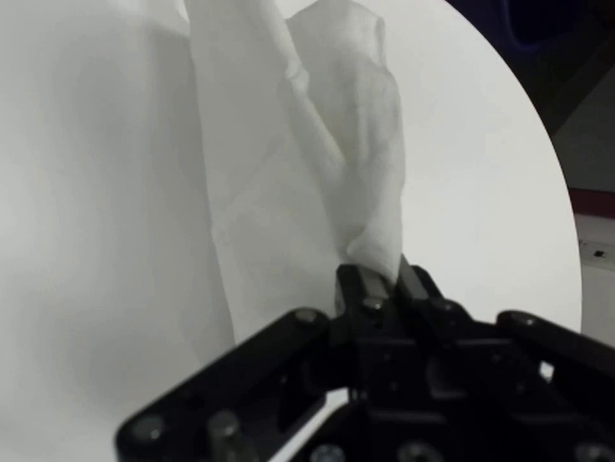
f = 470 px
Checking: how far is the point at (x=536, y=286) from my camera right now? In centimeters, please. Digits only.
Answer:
53.6
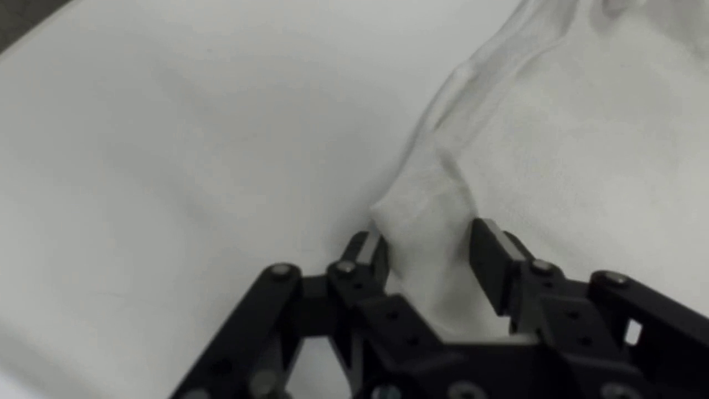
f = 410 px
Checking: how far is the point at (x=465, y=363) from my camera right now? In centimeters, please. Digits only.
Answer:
7.9
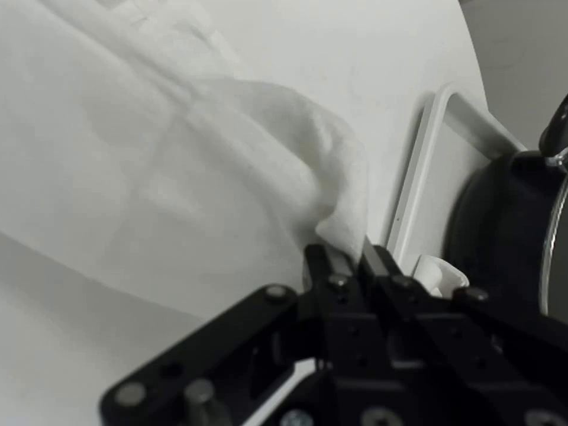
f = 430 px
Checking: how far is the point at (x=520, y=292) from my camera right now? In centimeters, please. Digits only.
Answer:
43.6
